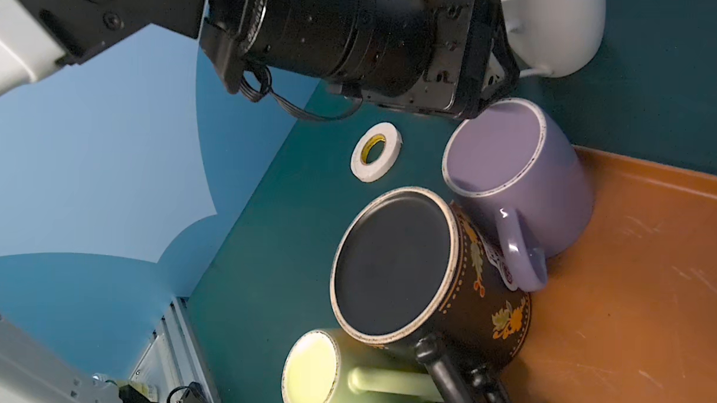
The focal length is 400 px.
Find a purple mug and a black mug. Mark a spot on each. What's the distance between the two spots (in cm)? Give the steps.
Purple mug: at (517, 179), depth ≈ 24.9 cm
Black mug: at (426, 297), depth ≈ 22.9 cm
Gap across the image ≈ 9.0 cm
Depth gap = 24.9 - 22.9 = 2.0 cm
Straight-line distance = √(gap across the image² + depth gap²) = √(9.0² + 2.0²) = 9.2 cm
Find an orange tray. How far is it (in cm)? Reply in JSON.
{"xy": [713, 368], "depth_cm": 22.1}
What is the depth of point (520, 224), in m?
0.259
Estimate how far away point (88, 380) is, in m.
0.355
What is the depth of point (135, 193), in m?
0.620
